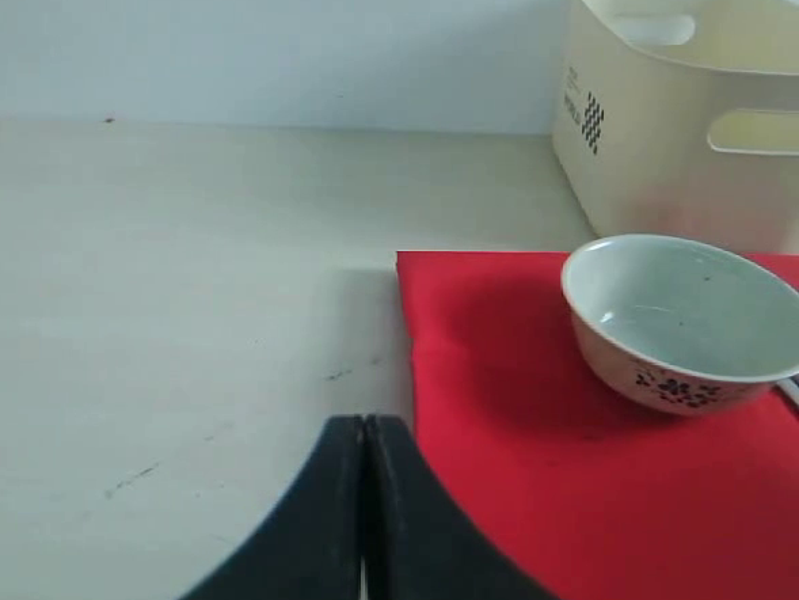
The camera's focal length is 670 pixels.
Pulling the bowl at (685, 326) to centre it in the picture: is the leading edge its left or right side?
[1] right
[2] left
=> 2
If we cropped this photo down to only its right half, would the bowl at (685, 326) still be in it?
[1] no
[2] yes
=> 2
